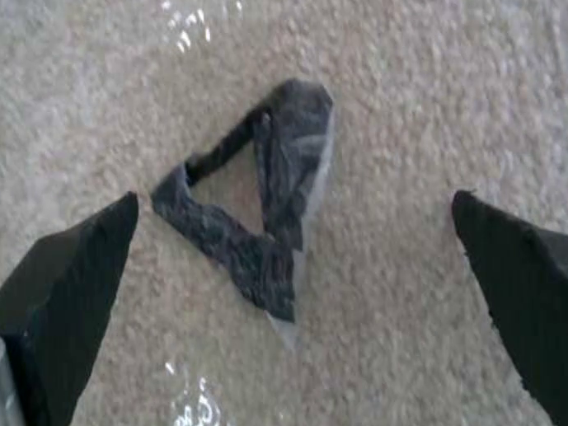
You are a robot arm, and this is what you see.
the black scrap seen at 264,228 camera distance: 5 inches
lens-to-spot at pixel 168,106 distance: 6 inches
the spot at pixel 8,262 z-depth: 6 inches
farther of the spot at pixel 523,419 and the spot at pixel 150,43: the spot at pixel 150,43
depth to the spot at pixel 208,283: 5 inches
distance the black scrap seen at 264,228 to the spot at pixel 523,419: 3 inches
viewer distance to the spot at pixel 404,258: 5 inches
